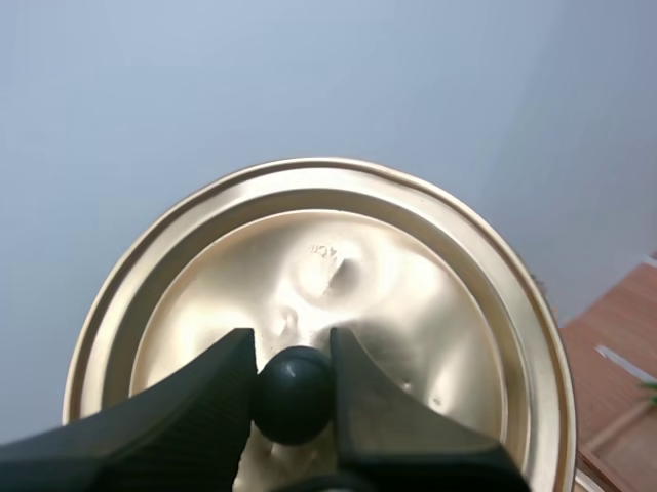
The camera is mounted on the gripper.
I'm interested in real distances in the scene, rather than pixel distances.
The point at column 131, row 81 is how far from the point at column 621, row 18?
The segment joining the point at column 621, row 18 and the point at column 131, row 81 has a length of 50.5 cm.
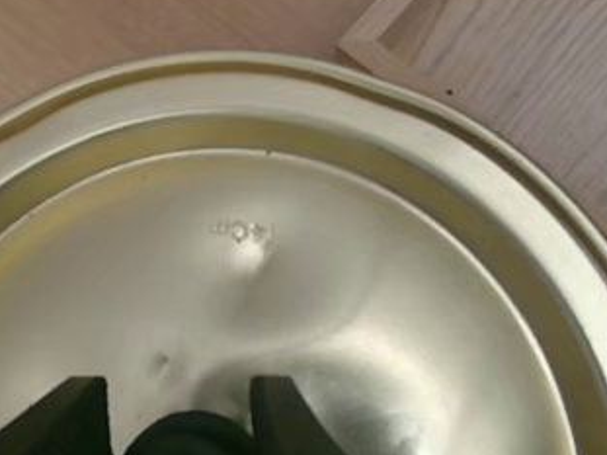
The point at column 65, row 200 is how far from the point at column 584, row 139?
The segment joining the point at column 584, row 139 and the point at column 65, row 200 has a length of 14.4 cm.
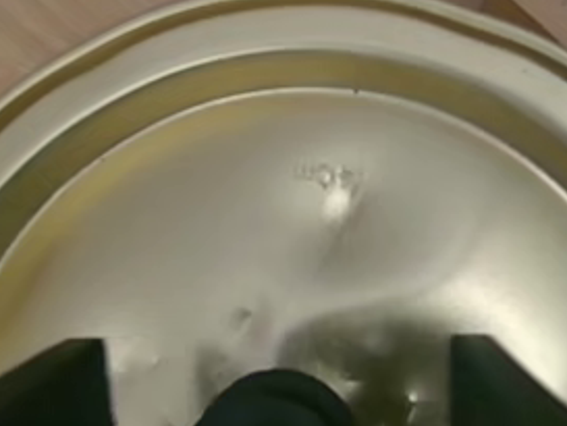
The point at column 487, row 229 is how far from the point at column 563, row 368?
The segment joining the point at column 563, row 368 and the point at column 487, row 229 has a length of 2.7 cm.
